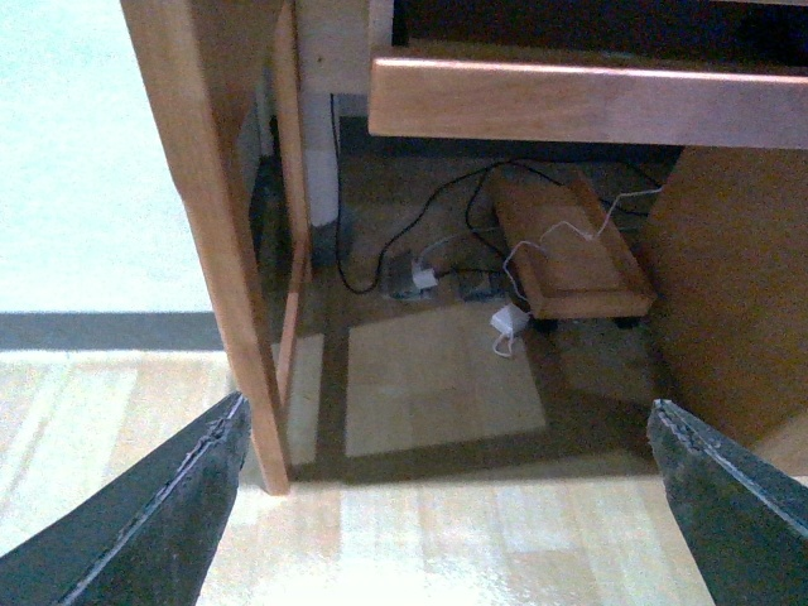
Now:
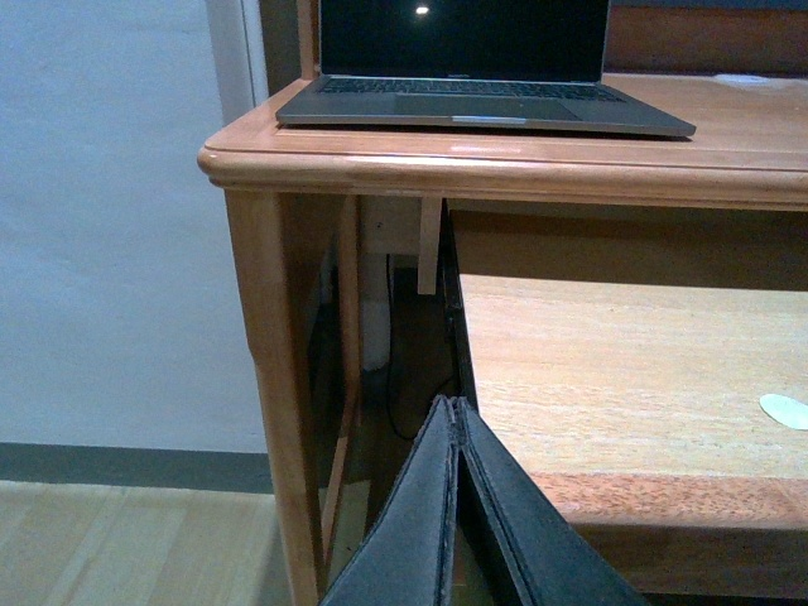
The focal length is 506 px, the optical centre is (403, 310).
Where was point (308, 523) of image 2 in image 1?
[261, 371]
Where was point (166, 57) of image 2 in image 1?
out of view
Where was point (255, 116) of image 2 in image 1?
out of view
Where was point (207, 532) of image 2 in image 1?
[162, 389]
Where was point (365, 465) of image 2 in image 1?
[318, 323]
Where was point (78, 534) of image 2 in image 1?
[27, 398]
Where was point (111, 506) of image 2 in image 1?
[57, 371]
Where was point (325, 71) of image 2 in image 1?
out of view
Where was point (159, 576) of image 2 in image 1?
[118, 432]
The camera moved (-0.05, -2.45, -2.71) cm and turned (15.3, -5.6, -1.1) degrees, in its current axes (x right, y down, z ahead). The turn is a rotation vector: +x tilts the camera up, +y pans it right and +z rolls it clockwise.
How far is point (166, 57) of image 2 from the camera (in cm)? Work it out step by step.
Match in image 1: out of view, so can't triangulate
Depth by eye ≈ 56.2 cm
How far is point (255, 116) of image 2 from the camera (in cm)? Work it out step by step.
Match in image 1: out of view, so can't triangulate
Depth by eye ≈ 38.9 cm
